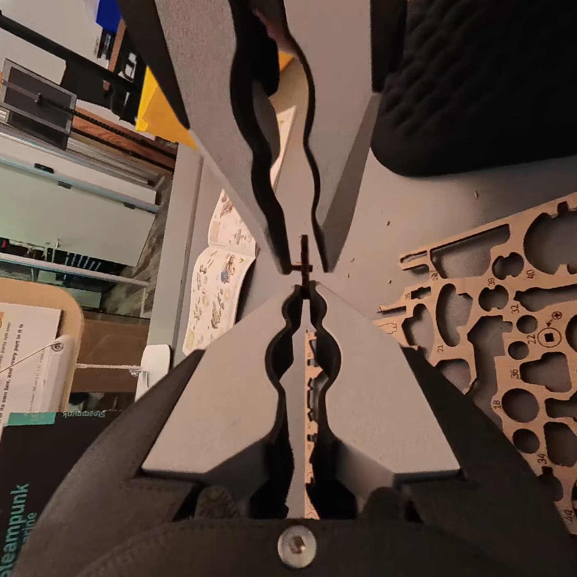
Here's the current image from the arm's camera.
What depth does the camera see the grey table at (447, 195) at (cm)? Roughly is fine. around 18 cm
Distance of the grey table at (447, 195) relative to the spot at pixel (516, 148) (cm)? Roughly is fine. around 4 cm
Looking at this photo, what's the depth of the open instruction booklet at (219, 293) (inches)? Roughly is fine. around 15 in
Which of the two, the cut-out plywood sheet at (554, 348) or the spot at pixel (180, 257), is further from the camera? the spot at pixel (180, 257)
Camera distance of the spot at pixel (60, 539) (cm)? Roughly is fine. around 5 cm
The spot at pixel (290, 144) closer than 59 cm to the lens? yes
